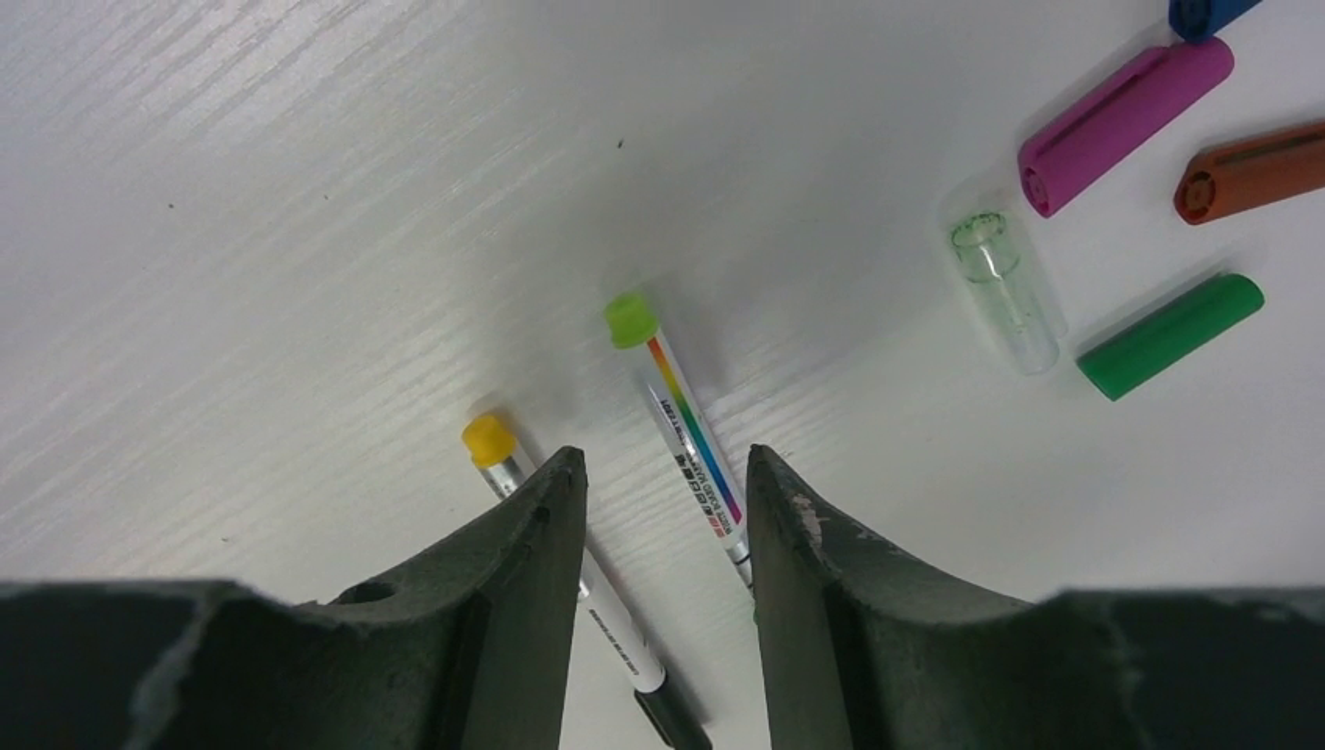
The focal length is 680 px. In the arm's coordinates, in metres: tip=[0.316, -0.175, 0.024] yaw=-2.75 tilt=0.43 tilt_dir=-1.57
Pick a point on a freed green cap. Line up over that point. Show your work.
Freed green cap: pixel (632, 324)
Going straight down, the gripper lands at: (657, 438)
Offset right in the image ≈ -0.005 m
Offset up in the image ≈ 0.030 m
Image right, in the arm's axes = (cos(yaw), sin(yaw)) = (cos(-2.75), sin(-2.75)) = (-0.924, -0.382)
Image up, in the arm's axes = (-sin(yaw), cos(yaw)) = (0.382, -0.924)
Move = offset right · image right + offset up · image up = -0.005 · (-0.924, -0.382) + 0.030 · (0.382, -0.924) = (0.016, -0.026) m
Goal = tip + move = (0.316, -0.175) + (0.016, -0.026) = (0.332, -0.201) m
Distance to move = √(0.016² + (-0.026)²) = 0.031 m
Already lined up (within 0.02 m)? 0.031 ≥ 0.02, so no
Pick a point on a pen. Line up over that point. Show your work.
Pen: pixel (503, 464)
Going straight down, the gripper lands at: (657, 438)
Offset right in the image ≈ -0.035 m
Offset up in the image ≈ -0.001 m
Image right, in the arm's axes = (cos(yaw), sin(yaw)) = (cos(-2.75), sin(-2.75)) = (-0.924, -0.382)
Image up, in the arm's axes = (-sin(yaw), cos(yaw)) = (0.382, -0.924)
Move = offset right · image right + offset up · image up = -0.035 · (-0.924, -0.382) + (-0.001) · (0.382, -0.924) = (0.032, 0.014) m
Goal = tip + move = (0.316, -0.175) + (0.032, 0.014) = (0.348, -0.161) m
Distance to move = √(0.032² + 0.014²) = 0.035 m
Already lined up (within 0.02 m)? 0.035 ≥ 0.02, so no
